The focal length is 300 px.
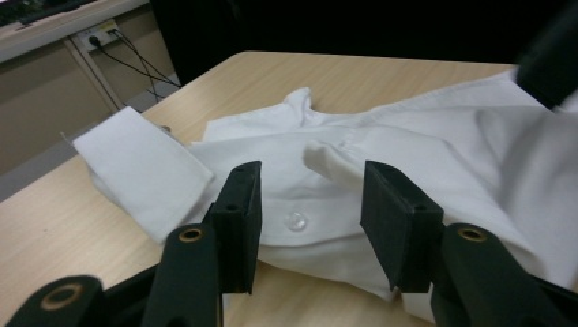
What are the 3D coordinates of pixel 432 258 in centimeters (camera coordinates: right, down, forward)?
(3.4, 2.3, 7.0)

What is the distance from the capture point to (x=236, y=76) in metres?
0.453

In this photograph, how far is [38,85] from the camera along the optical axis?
120.9cm

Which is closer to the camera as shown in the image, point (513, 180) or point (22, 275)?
point (513, 180)

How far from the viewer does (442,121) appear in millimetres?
161

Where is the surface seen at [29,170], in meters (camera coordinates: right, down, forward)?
(-1.127, 0.031, 1.274)

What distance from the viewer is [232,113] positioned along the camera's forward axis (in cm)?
36.7

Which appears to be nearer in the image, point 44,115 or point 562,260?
point 562,260

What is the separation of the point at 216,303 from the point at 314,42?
112.9 centimetres

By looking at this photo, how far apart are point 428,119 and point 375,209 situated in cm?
10.6

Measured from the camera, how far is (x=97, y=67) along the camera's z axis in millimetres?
1344

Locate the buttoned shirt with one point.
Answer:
(442, 136)

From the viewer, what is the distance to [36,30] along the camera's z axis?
46.58 inches

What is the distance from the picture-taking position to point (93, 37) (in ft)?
4.232

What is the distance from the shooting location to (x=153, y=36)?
4.772 ft

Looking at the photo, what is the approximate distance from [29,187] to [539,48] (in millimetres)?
475

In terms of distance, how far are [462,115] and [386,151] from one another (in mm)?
62

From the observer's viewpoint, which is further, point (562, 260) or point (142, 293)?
point (562, 260)
